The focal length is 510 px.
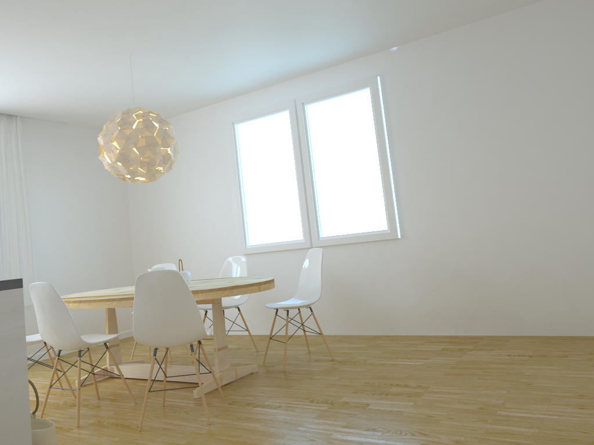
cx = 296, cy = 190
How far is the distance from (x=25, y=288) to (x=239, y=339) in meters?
2.35

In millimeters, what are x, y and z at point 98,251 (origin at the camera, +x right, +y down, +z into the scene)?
(-2481, 763, 6412)

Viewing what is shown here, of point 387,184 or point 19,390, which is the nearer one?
point 19,390

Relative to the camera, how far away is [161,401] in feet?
11.5

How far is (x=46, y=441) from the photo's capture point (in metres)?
2.14

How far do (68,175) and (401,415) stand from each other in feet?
16.4

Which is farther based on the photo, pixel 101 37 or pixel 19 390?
pixel 101 37

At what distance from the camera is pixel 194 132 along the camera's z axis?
6.28 m

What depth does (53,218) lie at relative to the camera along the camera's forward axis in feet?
19.6

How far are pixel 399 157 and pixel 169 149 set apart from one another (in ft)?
6.93

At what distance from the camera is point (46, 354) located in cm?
566

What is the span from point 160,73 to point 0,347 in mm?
3344

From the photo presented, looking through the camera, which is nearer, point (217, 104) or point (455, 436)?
point (455, 436)

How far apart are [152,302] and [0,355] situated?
0.98m

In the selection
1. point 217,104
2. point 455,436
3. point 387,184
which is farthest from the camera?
point 217,104

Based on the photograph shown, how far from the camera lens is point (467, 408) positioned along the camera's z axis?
2.72 meters

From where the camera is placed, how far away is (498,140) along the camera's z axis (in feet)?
14.3

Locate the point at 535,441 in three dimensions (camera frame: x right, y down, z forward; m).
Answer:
(1.03, 1.09, 2.23)

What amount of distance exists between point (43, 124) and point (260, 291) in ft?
13.1

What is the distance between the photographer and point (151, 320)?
2982mm

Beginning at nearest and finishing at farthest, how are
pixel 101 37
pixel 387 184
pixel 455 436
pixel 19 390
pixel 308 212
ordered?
1. pixel 19 390
2. pixel 455 436
3. pixel 101 37
4. pixel 387 184
5. pixel 308 212

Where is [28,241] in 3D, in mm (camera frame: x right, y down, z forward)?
(-2937, 560, 5608)

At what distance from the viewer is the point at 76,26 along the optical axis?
3737mm
